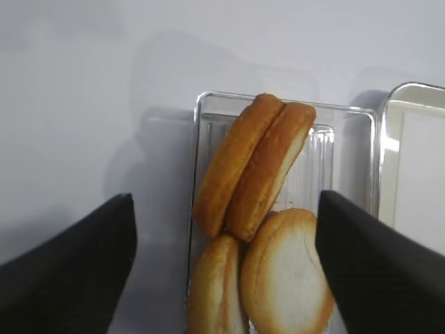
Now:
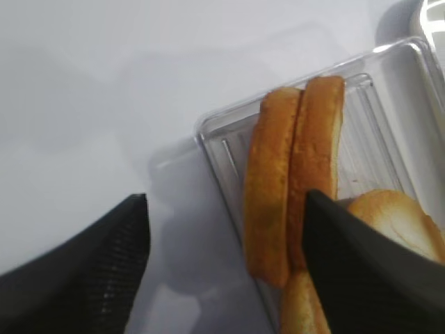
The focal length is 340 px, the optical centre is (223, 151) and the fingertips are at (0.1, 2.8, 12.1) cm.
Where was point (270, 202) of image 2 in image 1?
[236, 157]
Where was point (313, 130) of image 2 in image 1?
[284, 128]
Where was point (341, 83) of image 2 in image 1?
[314, 110]
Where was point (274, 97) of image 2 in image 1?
[267, 96]
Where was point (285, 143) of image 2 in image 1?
[263, 124]
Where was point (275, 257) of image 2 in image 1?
[219, 203]
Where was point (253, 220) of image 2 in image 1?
[217, 166]
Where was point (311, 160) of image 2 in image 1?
[274, 145]
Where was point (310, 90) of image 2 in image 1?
[291, 105]
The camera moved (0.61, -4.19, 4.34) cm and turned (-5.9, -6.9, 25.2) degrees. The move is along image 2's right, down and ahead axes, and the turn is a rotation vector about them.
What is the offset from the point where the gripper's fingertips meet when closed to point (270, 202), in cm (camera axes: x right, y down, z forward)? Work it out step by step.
Same point in image 1: (236, 157)
Lens distortion: small
Without the rotation = (236, 157) rotated by (5.9, 6.9, -25.2) degrees = (270, 108)
Parallax in y = 108 - 202 = -94 px
Pixels from centre = 108 - 151 = -43 px
Depth = (focal length * move down - pixels from centre * move ahead) / parallax = (340 * (-4.19) - (-43) * 4.34) / (-94) = (-1424.6 - (-186.62)) / (-94) = -1237.98 / (-94) = 13.2 cm
Right of the camera = (x - centre x) * depth / focal length = (270 - 223) * 13.2 / 340 = 1.8 cm
Down from the camera = (y - centre y) * depth / focal length = (202 - 151) * 13.2 / 340 = 2.0 cm
From the fingertips = (right, down, depth) - fingertips = (1.8, 2.0, 13.2) - (0.1, 2.8, 12.1) = (1.7, -0.8, 1.1) cm
Between the fingers? maybe
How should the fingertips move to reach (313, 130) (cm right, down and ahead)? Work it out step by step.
Same point in image 1: (284, 128)
Lens distortion: small
Without the rotation = (284, 128) rotated by (5.9, 6.9, -25.2) degrees = (303, 58)
Parallax in y = 58 - 130 = -72 px
Pixels from centre = 58 - 151 = -93 px
Depth = (focal length * move down - pixels from centre * move ahead) / parallax = (340 * (-4.19) - (-93) * 4.34) / (-72) = (-1424.6 - (-403.62)) / (-72) = -1020.98 / (-72) = 14.2 cm
Right of the camera = (x - centre x) * depth / focal length = (313 - 223) * 14.2 / 340 = 3.8 cm
Down from the camera = (y - centre y) * depth / focal length = (130 - 151) * 14.2 / 340 = -0.9 cm
From the fingertips = (right, down, depth) - fingertips = (3.8, -0.9, 14.2) - (0.1, 2.8, 12.1) = (3.7, -3.7, 2.1) cm
Between the fingers? no
